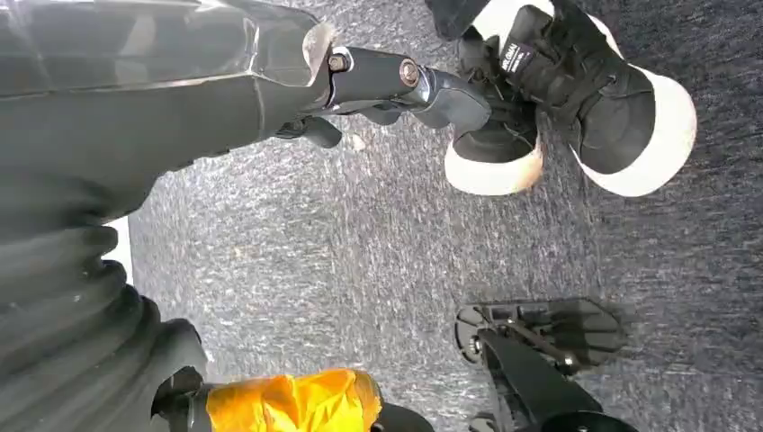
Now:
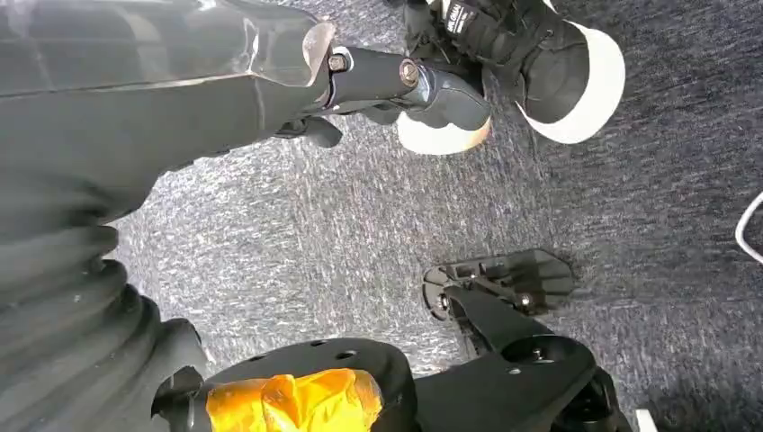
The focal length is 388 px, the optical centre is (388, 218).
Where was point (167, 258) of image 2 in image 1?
[205, 268]
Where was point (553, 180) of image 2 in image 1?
[605, 226]
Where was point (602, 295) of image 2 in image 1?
[654, 357]
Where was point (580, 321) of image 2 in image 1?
[627, 383]
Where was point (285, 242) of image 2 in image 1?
[319, 264]
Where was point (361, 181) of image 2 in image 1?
[399, 209]
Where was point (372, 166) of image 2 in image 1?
[412, 195]
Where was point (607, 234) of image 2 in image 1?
[663, 290]
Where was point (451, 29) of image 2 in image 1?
[505, 67]
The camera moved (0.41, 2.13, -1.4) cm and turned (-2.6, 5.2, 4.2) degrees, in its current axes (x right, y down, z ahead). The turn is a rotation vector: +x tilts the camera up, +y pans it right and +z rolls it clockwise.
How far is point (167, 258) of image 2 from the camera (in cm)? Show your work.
Match in image 1: (205, 268)
Lens distortion: small
With the camera's turn undone = (205, 268) rotated by (2.6, -5.2, -4.2) degrees = (165, 267)
Disparity in y = 267 - 258 = 9 px, too small to triangulate
Estimated depth ≈ 104.0 cm
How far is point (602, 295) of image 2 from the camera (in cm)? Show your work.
Match in image 1: (654, 357)
Lens distortion: small
With the camera's turn undone = (654, 357) rotated by (2.6, -5.2, -4.2) degrees = (610, 313)
Disparity in y = 313 - 295 = 18 px
Pixels from centre = 313 - 218 = 95 px
Depth = (focal length × move down - pixels from centre × move ahead) / disparity = (388 × 2.13 - 95 × (-1.4)) / 18 = (826.44 - (-133)) / 18 = 959.44 / 18 = 53.3 cm
